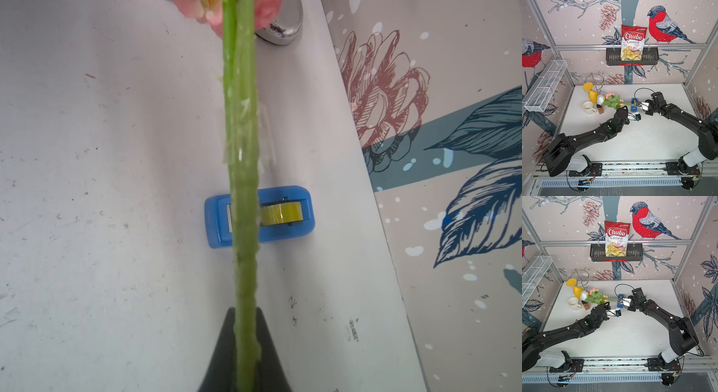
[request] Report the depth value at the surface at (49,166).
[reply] 0.167 metres
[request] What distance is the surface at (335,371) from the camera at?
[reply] 0.299 metres
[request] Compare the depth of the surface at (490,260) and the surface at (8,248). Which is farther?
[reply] the surface at (490,260)
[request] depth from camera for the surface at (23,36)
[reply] 0.171 metres
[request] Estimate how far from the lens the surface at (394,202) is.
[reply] 0.445 metres
